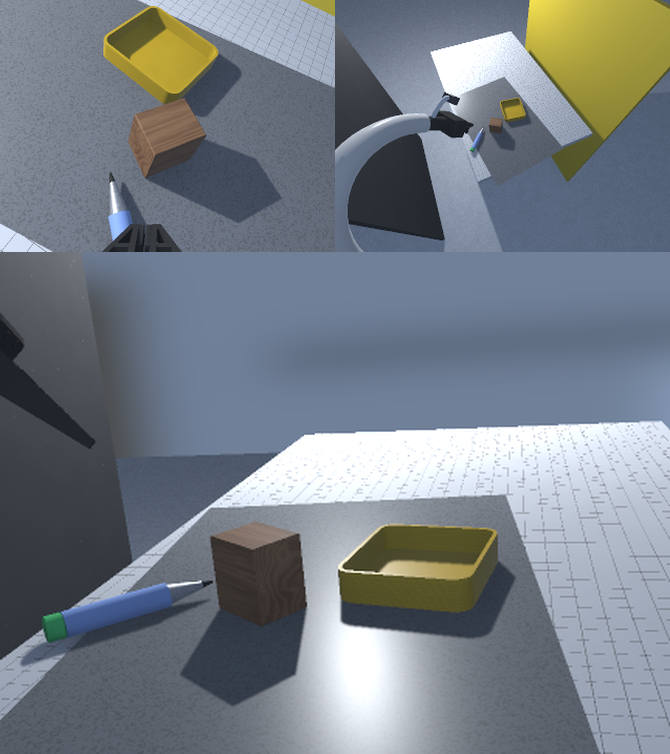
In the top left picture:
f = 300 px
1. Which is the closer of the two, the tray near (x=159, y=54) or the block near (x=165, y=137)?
the block
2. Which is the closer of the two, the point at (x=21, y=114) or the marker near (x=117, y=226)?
the marker near (x=117, y=226)
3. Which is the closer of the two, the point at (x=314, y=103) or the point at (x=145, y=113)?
the point at (x=145, y=113)
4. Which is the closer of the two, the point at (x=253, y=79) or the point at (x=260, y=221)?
the point at (x=260, y=221)
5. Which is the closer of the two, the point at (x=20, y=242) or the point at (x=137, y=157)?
the point at (x=20, y=242)
